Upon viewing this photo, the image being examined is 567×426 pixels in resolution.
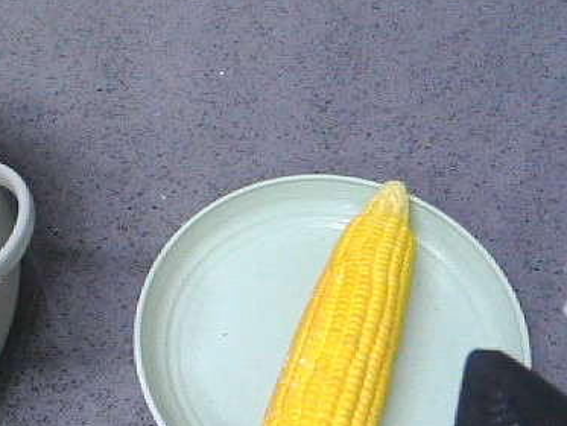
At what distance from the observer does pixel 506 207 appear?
1.532 feet

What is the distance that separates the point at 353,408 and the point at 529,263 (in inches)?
6.39

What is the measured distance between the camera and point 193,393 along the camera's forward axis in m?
0.374

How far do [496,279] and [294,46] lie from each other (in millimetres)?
240

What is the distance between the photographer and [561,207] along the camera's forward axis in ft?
1.539

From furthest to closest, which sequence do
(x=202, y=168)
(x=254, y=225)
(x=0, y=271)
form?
(x=202, y=168), (x=254, y=225), (x=0, y=271)

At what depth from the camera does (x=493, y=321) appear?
0.392m

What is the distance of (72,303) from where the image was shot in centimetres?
41.6

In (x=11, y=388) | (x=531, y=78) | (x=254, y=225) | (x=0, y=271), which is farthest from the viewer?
(x=531, y=78)

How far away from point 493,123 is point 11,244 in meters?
0.335

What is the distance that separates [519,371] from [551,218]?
0.374m

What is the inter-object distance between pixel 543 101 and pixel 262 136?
0.191 metres

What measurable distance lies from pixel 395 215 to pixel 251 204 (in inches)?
3.27

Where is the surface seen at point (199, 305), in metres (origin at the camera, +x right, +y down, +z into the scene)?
(-0.044, 0.050, 0.407)

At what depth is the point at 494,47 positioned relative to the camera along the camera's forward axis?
55.6 cm

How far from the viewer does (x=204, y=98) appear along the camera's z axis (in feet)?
1.701

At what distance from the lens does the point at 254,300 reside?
412mm

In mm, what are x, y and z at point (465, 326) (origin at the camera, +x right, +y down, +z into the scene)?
(94, 58, 399)

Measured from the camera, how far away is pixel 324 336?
1.169ft

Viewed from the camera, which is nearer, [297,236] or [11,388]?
[11,388]

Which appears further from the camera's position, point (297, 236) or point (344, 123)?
point (344, 123)

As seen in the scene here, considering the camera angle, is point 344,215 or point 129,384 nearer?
point 129,384

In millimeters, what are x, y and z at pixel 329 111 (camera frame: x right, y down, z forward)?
(31, -68, 513)
